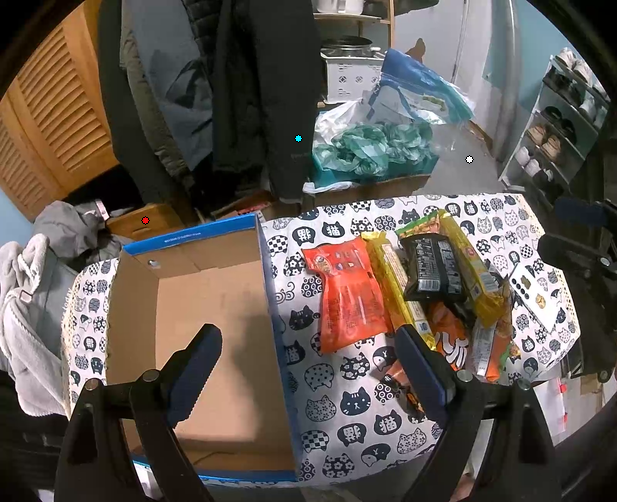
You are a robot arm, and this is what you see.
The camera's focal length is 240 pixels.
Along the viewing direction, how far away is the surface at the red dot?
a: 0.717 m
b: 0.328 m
a: 0.717 m
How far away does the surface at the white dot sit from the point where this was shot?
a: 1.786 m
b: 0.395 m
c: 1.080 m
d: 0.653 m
c: 1.080 m
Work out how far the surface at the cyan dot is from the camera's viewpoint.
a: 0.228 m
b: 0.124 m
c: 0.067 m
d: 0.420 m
d: 0.420 m
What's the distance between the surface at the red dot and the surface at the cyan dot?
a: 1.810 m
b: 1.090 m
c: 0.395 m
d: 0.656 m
d: 0.656 m
